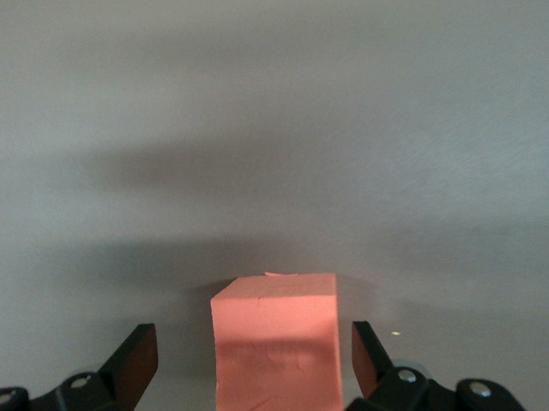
What distance separates the orange block from the camera?
15.6 cm
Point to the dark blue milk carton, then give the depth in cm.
not found
